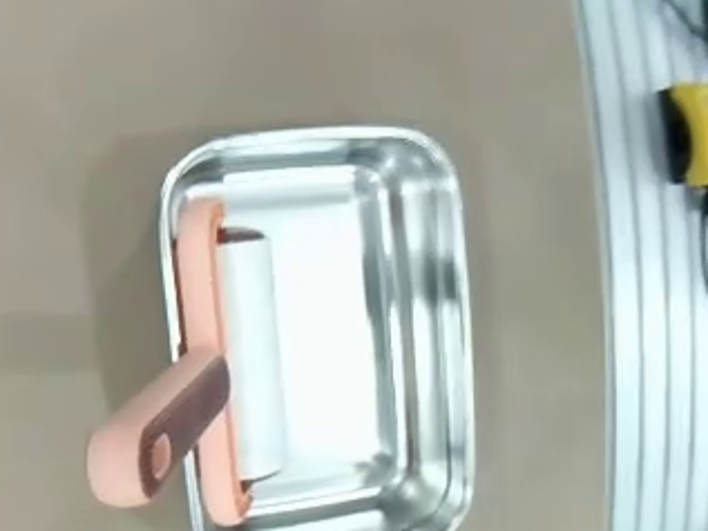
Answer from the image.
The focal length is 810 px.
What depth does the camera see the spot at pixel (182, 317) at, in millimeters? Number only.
310
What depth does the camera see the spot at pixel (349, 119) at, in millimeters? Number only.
391
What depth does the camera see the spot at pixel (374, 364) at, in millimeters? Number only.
396
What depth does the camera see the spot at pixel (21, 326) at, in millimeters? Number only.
338
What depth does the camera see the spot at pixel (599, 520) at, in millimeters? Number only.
450
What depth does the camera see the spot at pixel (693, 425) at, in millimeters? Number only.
663
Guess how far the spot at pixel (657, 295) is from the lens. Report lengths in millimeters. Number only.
644
